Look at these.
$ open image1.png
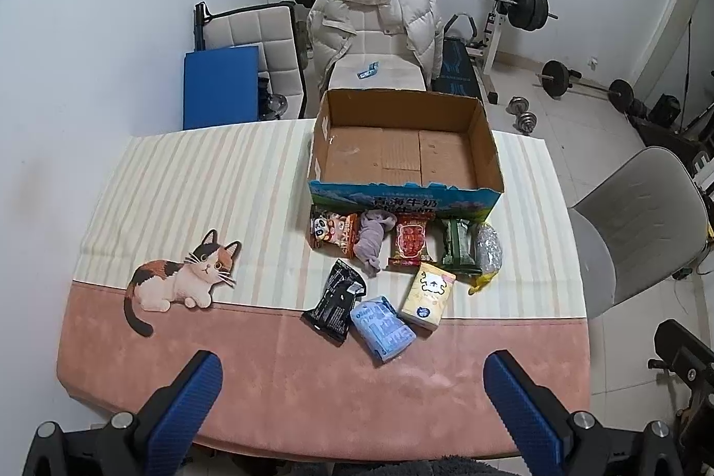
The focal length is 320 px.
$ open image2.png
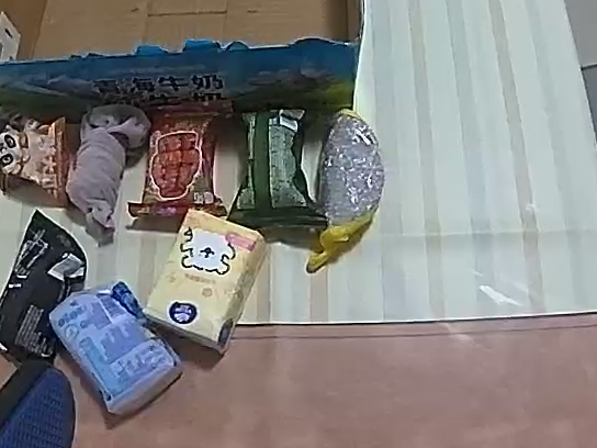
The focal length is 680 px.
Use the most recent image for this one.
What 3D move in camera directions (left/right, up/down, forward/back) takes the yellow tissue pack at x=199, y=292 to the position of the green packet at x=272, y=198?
47 mm right, 63 mm up, 34 mm forward.
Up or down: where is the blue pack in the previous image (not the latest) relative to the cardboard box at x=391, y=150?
Down.
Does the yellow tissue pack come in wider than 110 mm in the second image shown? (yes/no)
No.
